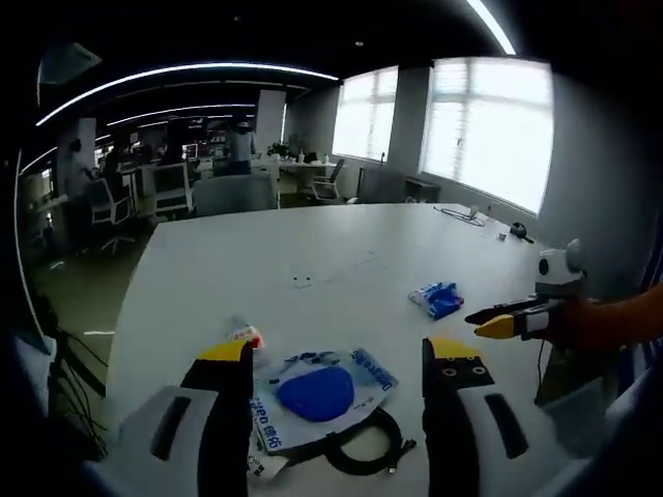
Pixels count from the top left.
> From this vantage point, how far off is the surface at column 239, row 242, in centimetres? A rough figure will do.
69 centimetres.
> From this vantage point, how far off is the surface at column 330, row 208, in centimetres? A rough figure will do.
115 centimetres.
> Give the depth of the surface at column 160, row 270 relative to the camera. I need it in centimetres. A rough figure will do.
47 centimetres.
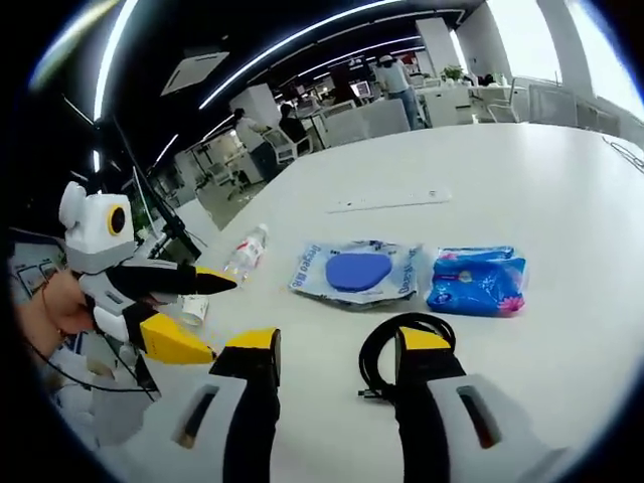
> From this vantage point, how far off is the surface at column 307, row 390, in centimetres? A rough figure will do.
21 centimetres.
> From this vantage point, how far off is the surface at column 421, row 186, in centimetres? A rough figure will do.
46 centimetres.
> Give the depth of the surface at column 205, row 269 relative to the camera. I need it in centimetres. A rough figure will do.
20 centimetres.
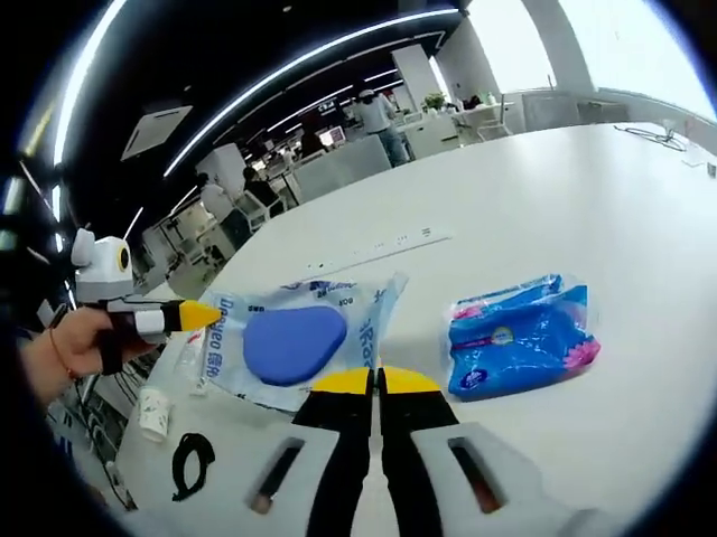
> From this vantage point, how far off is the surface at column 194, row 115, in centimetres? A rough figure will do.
256 centimetres.
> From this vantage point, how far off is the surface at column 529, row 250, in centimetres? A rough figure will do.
25 centimetres.
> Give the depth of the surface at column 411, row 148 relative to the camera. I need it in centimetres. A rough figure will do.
268 centimetres.
